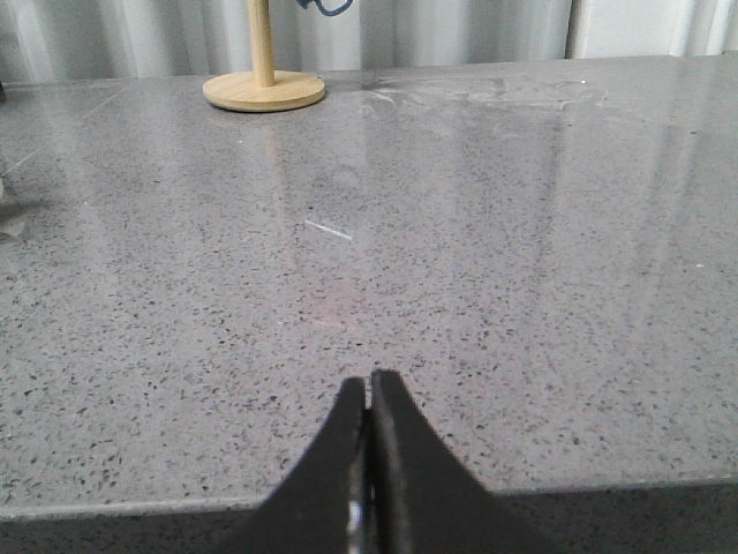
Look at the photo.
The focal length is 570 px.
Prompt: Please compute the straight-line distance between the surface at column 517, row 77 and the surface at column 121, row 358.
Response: 56.4 cm

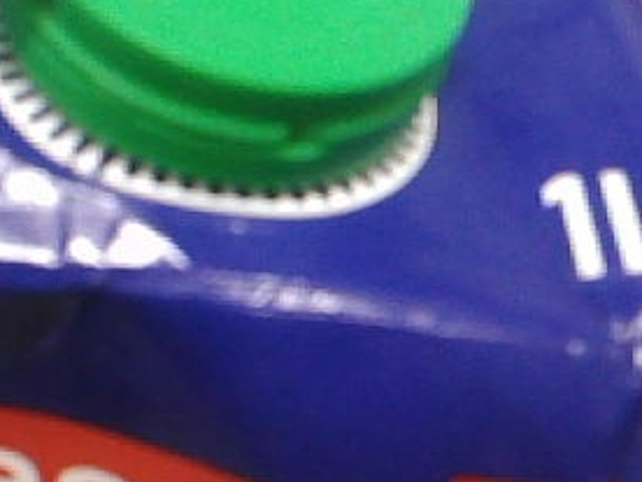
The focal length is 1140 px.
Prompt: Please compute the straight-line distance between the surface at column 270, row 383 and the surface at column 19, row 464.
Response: 1.6 cm

